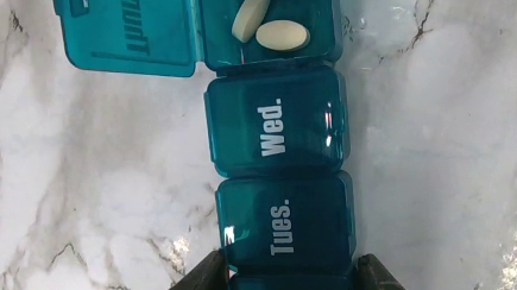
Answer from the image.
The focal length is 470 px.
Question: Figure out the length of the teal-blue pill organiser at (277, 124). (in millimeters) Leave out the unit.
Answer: 40

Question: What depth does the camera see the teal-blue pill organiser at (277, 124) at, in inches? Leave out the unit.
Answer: 5.0

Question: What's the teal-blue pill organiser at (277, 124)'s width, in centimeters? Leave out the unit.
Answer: 2.8

